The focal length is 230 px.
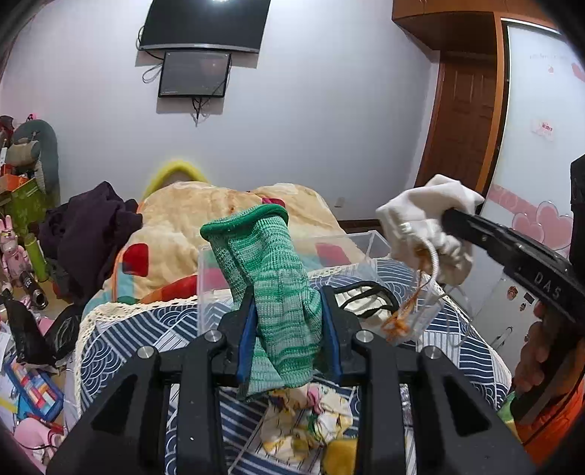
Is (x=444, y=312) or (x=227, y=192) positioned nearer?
(x=444, y=312)

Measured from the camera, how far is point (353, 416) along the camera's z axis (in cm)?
16.8

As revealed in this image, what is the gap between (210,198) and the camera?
682mm

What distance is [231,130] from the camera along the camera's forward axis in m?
1.273

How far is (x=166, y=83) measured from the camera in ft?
2.973

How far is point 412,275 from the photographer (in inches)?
13.81

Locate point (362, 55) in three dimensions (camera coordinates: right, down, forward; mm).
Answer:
(536, -1375, 1270)

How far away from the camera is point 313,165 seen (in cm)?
163.0

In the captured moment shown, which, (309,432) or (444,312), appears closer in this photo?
(309,432)

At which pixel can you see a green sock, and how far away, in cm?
(276, 292), 10.3 cm

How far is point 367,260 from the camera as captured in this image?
357 millimetres

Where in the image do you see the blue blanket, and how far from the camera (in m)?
(114, 352), 0.187 m

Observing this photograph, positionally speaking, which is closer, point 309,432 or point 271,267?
point 271,267

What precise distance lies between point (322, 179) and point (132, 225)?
4.710 feet

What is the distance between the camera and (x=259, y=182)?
1537 mm

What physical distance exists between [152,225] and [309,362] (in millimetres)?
621

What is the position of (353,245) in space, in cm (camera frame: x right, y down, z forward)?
(9.2, 1.2, 33.9)

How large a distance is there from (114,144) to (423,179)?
8.362ft

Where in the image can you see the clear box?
(365,256)

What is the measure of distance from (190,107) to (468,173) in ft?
6.913
